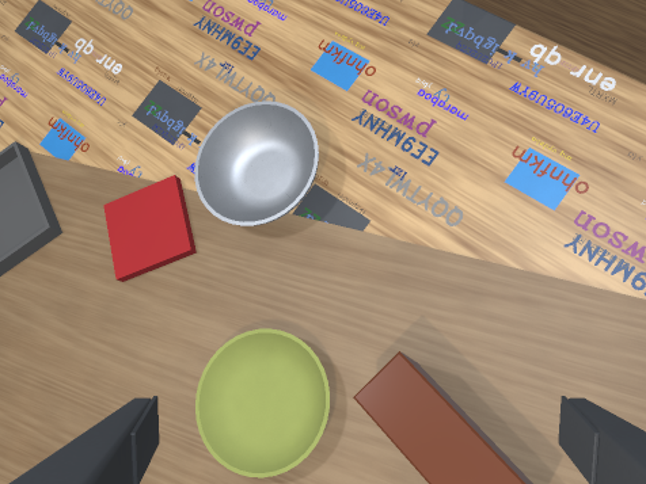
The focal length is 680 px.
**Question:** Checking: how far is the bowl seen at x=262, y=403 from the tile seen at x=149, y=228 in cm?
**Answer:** 18.1 cm

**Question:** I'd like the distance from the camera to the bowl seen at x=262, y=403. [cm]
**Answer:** 50.8 cm

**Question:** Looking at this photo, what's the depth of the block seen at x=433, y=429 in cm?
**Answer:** 40.6 cm

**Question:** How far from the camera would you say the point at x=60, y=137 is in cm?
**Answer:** 65.2 cm

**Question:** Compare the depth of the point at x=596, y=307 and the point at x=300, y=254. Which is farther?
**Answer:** the point at x=300, y=254

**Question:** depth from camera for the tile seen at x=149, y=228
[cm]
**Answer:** 57.7 cm

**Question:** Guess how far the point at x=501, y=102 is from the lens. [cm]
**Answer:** 52.3 cm

